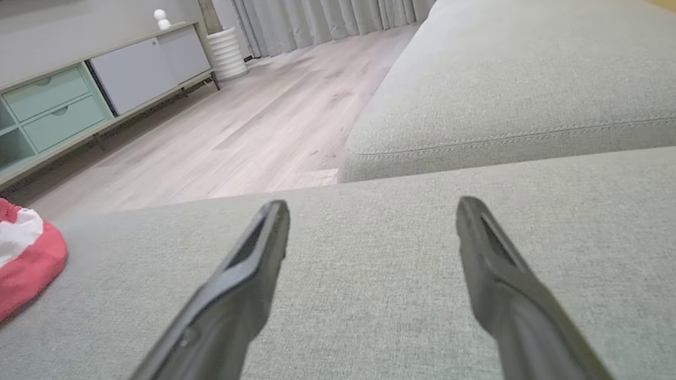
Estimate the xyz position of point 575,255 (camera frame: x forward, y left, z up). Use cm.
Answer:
(21.1, -12.5, -3.5)

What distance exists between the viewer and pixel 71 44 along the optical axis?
7.923 feet

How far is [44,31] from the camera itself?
2.277 metres

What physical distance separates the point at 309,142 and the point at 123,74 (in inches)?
53.29

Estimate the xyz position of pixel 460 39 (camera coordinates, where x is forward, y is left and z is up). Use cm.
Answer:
(78.9, -23.9, 29.6)

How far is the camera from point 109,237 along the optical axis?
0.425m

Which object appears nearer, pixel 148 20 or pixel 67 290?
pixel 67 290

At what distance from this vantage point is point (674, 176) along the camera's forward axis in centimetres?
25.4

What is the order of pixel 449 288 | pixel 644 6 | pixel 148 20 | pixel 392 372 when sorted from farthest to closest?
pixel 148 20 → pixel 644 6 → pixel 449 288 → pixel 392 372

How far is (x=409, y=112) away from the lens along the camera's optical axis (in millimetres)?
556

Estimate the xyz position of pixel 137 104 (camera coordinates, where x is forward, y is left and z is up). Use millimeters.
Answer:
(2391, 1121, 481)

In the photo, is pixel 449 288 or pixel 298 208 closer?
pixel 449 288

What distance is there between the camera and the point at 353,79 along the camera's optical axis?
2.252 m

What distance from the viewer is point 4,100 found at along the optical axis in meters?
1.810

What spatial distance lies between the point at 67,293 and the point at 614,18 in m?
0.832

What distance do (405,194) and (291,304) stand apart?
0.138 metres

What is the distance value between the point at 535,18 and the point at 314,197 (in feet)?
2.160

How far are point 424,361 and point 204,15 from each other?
3473mm

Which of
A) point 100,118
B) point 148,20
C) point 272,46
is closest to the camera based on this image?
point 100,118

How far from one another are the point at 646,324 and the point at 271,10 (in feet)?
12.992

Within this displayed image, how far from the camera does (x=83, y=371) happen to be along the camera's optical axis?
248mm

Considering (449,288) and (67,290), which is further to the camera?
(67,290)

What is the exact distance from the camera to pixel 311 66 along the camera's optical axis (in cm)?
288.5
